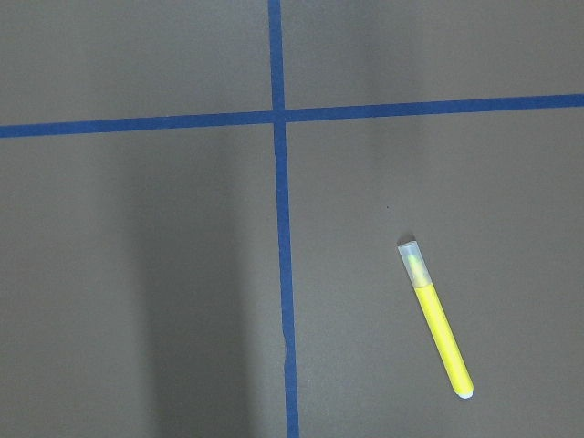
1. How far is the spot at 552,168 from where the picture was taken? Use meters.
Roughly 0.344 m from the viewpoint.
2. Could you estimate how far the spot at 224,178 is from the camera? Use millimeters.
Roughly 352 mm from the viewpoint.
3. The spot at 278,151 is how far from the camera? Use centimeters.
Looks like 35.0 cm.
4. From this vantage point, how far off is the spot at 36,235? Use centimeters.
The depth is 36.0 cm.
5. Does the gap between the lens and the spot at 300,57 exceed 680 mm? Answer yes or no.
No
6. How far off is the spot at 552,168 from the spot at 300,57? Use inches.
The distance is about 8.9 in.
